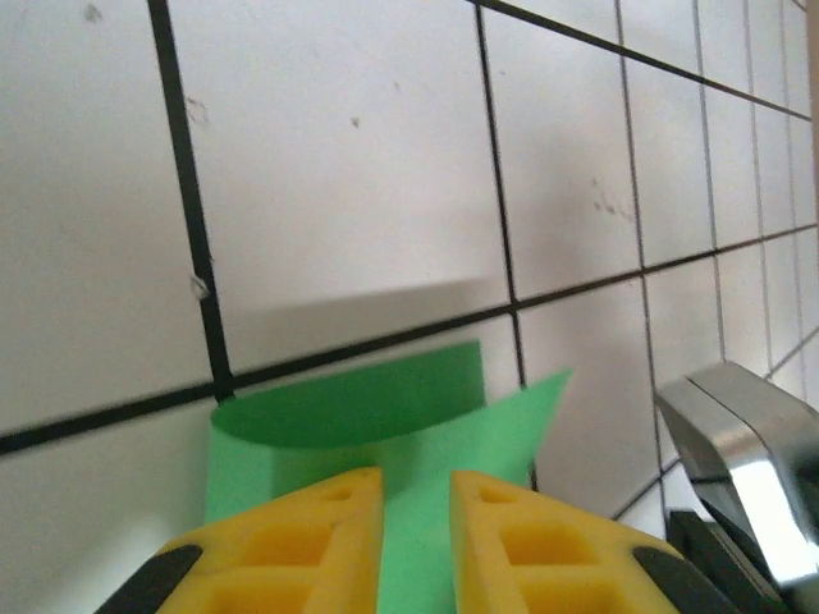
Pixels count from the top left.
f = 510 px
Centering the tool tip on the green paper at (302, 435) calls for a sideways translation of 26 mm left.
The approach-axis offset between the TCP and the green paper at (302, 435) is 23 mm.
